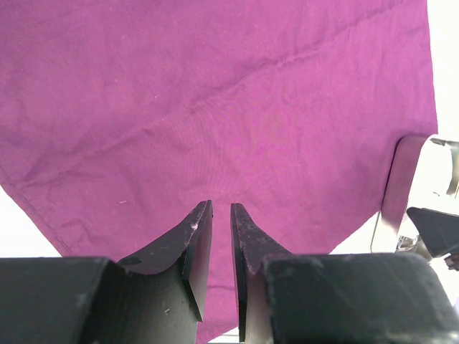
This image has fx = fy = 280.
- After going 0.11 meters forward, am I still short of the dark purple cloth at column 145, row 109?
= yes
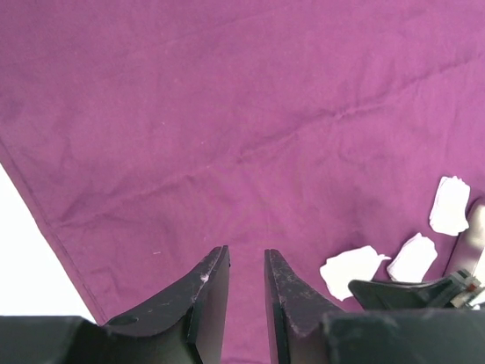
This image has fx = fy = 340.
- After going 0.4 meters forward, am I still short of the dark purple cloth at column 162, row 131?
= no
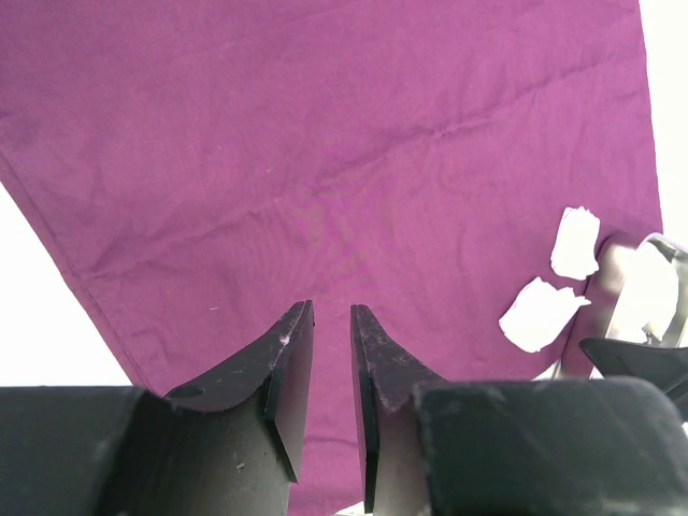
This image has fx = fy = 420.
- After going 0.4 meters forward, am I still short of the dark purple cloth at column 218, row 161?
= no
